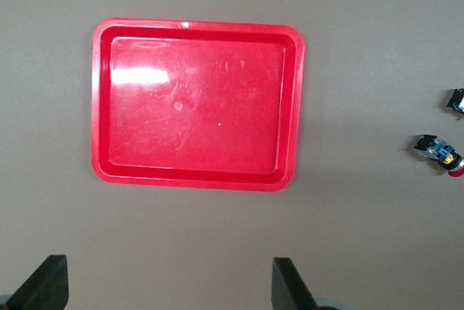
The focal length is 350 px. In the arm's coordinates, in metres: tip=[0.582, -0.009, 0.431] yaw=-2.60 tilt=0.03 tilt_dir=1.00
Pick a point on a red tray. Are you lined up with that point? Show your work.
Red tray: pixel (196, 100)
Going straight down, the gripper lands at: (193, 157)
Offset right in the image ≈ 0.007 m
Offset up in the image ≈ 0.096 m
Image right, in the arm's axes = (cos(yaw), sin(yaw)) = (cos(-2.60), sin(-2.60)) = (-0.857, -0.516)
Image up, in the arm's axes = (-sin(yaw), cos(yaw)) = (0.516, -0.857)
Move = offset right × image right + offset up × image up = 0.007 × (-0.857, -0.516) + 0.096 × (0.516, -0.857) = (0.044, -0.086) m
Goal = tip + move = (0.582, -0.009) + (0.044, -0.086) = (0.626, -0.095) m
Distance to move = √(0.044² + (-0.086)²) = 0.097 m
Lined up (within 0.02 m)? 0.097 ≥ 0.02, so no
